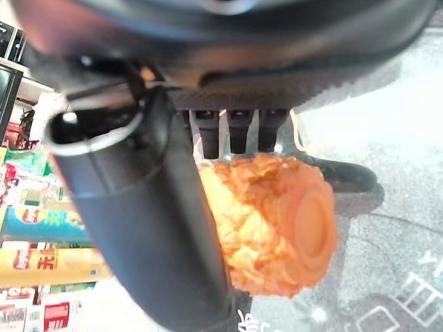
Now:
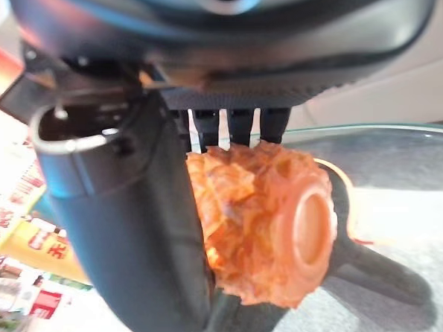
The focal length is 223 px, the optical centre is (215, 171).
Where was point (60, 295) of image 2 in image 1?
[67, 303]
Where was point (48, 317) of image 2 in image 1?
[65, 325]
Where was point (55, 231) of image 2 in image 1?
[33, 247]
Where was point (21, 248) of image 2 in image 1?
[8, 273]
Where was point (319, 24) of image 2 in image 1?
on the gripper
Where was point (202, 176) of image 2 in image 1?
hidden
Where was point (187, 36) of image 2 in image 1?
on the gripper
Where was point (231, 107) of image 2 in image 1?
on the gripper
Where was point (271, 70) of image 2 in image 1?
on the gripper
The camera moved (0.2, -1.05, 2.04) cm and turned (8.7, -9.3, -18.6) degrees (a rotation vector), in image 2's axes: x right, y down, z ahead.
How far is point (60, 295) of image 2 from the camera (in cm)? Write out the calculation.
Same point in image 1: (67, 303)
Lens distortion: small
Corrected for the turn = (67, 303) rotated by (-8.7, 9.3, 18.6) degrees = (67, 286)
Disparity in y = 286 − 295 = -9 px, too small to triangulate
Depth by eye ≈ 50.2 cm
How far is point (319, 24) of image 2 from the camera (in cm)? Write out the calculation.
Same point in image 1: it moves with the camera, so can't triangulate
Depth by eye ≈ 4.2 cm
